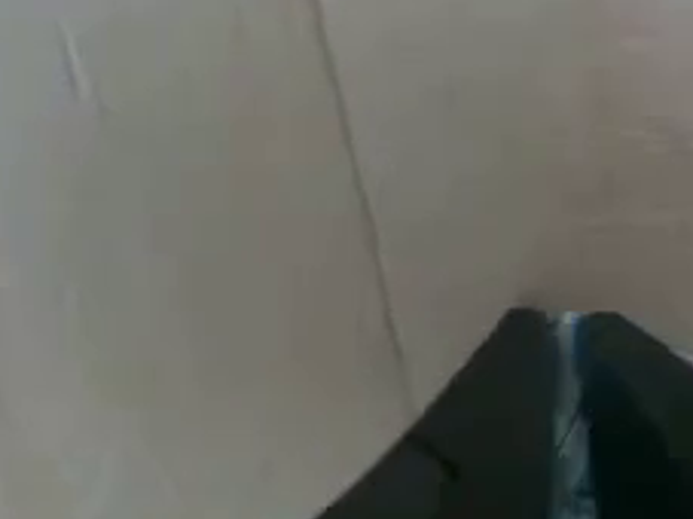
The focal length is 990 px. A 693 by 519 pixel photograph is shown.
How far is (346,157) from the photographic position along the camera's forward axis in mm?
82

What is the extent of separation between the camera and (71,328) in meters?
0.089

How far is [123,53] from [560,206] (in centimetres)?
3.7

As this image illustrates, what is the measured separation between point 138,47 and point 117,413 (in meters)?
0.032

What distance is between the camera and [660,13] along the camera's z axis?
75mm

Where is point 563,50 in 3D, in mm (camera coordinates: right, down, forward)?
(17, -17, 77)

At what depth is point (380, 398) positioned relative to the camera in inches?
3.47

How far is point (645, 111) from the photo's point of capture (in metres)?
0.078

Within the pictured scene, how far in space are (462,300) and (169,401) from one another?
27 millimetres

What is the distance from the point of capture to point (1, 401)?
9.2 cm

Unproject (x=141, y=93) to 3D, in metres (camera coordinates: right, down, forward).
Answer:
(-0.016, -0.014, 0.082)

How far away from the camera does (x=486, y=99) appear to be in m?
0.079

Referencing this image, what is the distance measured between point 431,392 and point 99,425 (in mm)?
29

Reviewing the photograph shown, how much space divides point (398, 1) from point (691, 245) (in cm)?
3.2

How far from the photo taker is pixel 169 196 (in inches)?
3.32

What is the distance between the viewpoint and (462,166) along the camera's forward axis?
8.1cm

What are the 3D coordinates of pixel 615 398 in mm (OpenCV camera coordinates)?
(24, 12, 88)
